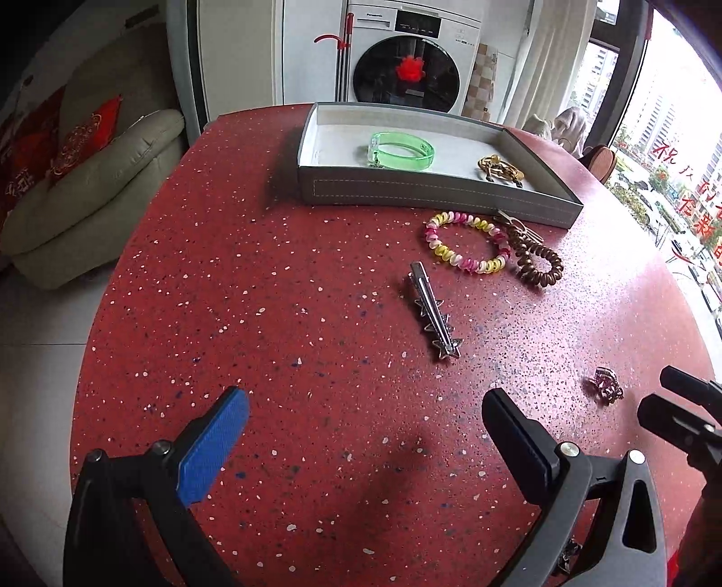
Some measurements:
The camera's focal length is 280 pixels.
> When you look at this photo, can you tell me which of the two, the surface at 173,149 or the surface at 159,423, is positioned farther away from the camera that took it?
the surface at 173,149
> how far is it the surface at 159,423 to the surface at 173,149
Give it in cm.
~102.2 centimetres
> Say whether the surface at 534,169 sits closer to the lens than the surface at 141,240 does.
nope
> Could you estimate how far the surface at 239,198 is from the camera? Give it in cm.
Close to 22.1 centimetres.
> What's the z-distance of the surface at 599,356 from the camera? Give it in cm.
15.8 centimetres from the camera.
